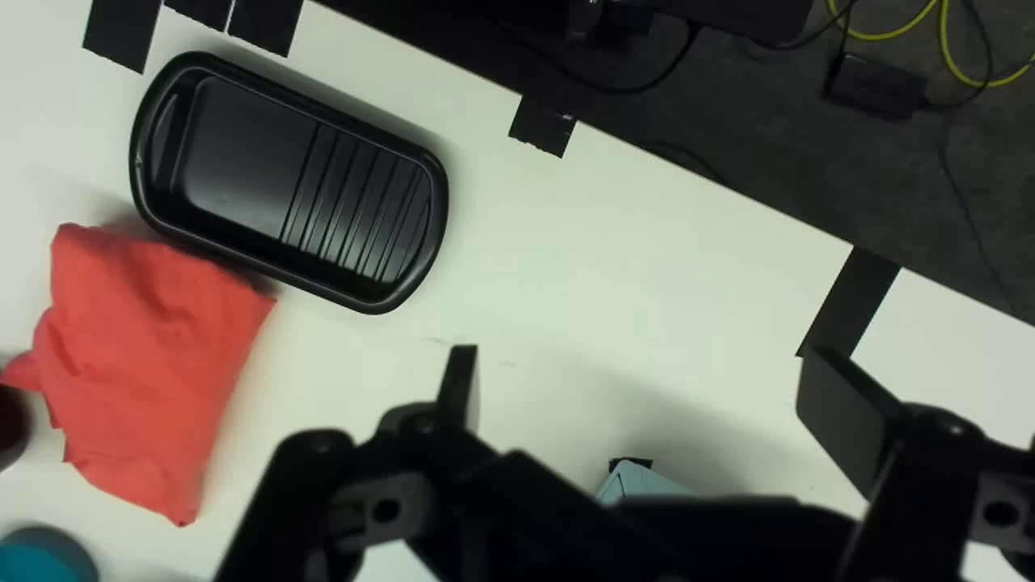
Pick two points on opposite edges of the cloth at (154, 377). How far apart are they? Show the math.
Physical span ≈ 16.6 cm
Edge pixels: (35, 331), (224, 405)
Span in the image = sqrt((224 - 35)^2 + (405 - 331)^2) = 203 px
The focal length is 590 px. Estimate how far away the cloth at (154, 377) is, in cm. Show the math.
Distance from the camera = focal length * physical span / span in the image = 590 * 16.6 / 203 = 48.2 cm
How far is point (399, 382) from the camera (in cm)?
56.7
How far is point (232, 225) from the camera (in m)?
0.51
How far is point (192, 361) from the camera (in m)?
0.50
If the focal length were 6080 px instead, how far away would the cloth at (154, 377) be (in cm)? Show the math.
Distance from the camera = focal length * physical span / span in the image = 6080 * 16.6 / 203 = 497.2 cm
